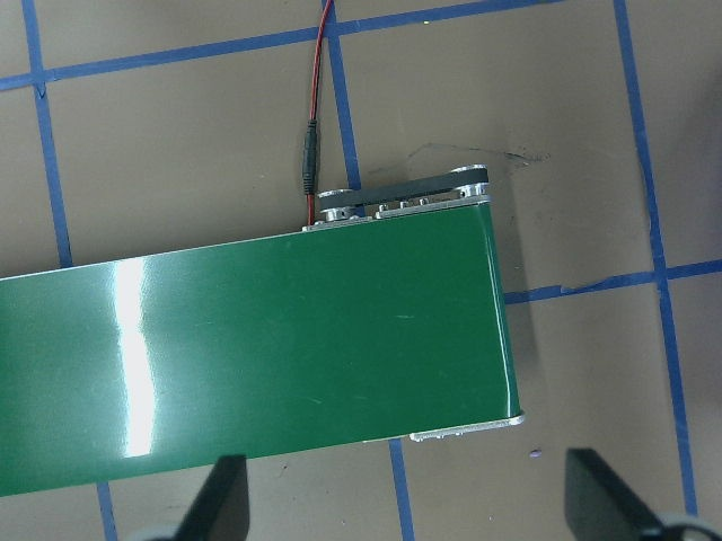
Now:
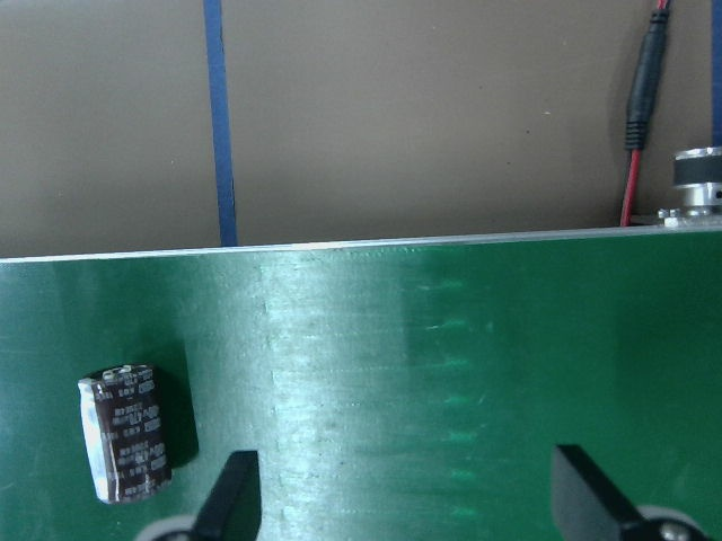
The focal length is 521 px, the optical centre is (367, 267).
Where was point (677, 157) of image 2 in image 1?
[318, 196]
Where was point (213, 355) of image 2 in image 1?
[62, 335]
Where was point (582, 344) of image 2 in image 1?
[273, 294]
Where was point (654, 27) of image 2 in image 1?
[310, 129]
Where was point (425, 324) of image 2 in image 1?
[191, 296]
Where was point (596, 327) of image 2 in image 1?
[278, 284]
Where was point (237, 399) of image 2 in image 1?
[80, 360]
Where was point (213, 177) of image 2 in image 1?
[52, 229]
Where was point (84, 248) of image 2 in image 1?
out of view
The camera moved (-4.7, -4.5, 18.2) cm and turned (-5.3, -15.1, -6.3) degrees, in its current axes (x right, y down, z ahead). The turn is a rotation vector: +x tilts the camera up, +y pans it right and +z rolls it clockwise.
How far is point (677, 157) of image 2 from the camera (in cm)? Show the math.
Same point in image 1: (318, 196)
Lens distortion: small
Corrected for the turn = (318, 196) rotated by (5.3, 15.1, 6.3) degrees = (468, 147)
Disparity in x = 468 − 677 = -209 px
Pixels from centre = 468 − 367 = 101 px
Depth = (focal length × move right − pixels from centre × move ahead) ÷ disparity = (521 × (-4.7) − 101 × 18.2) ÷ (-209) = (-2448.7 − 1838.2) ÷ (-209) = -4286.9 ÷ (-209) = 20.5 cm
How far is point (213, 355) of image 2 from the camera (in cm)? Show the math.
Same point in image 1: (62, 335)
Lens distortion: small
Corrected for the turn = (62, 335) rotated by (5.3, 15.1, 6.3) degrees = (223, 259)
Disparity in y = 259 − 355 = -96 px
Pixels from centre = 259 − 267 = -8 px
Depth = (focal length × move down − pixels from centre × move ahead) ÷ disparity = (521 × (-4.5) − (-8) × 18.2) ÷ (-96) = (-2344.5 − (-145.6)) ÷ (-96) = -2198.9 ÷ (-96) = 22.9 cm
